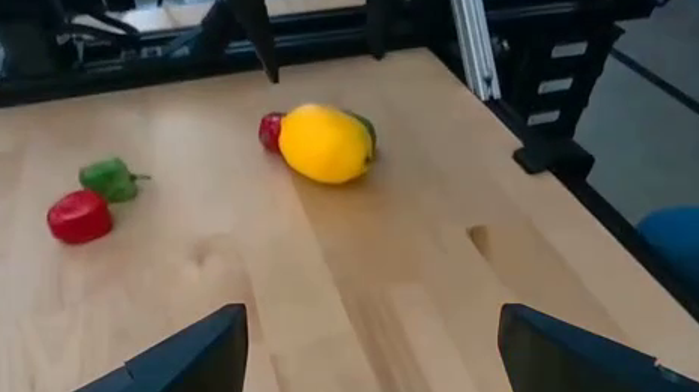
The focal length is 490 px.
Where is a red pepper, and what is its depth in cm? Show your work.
Location: (78, 215)
Edges: (68, 194), (88, 241)
Span in pixels = sqrt((88 - 68)^2 + (241 - 194)^2) = 51 px
Actual span: about 3.2 cm
Depth = focal length * actual span / span in pixels = 490 * 3.2 / 51 = 30.7 cm
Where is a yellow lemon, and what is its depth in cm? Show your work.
Location: (325, 144)
Edges: (280, 137), (372, 152)
Span in pixels = sqrt((372 - 280)^2 + (152 - 137)^2) = 93 px
Actual span: about 6.3 cm
Depth = focal length * actual span / span in pixels = 490 * 6.3 / 93 = 33.2 cm
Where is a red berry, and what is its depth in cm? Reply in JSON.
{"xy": [269, 129], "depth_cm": 36.1}
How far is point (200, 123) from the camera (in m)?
0.402
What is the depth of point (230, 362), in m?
0.092
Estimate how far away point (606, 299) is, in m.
0.281
